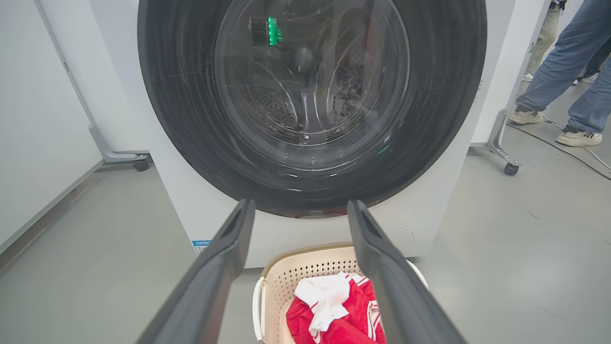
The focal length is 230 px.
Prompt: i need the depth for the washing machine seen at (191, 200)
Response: 0.442 m

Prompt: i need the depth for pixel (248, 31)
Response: 0.321 m

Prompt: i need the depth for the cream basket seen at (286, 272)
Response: 0.468 m

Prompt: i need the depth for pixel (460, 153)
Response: 0.413 m

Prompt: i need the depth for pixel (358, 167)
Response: 0.399 m

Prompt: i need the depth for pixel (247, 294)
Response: 0.539 m

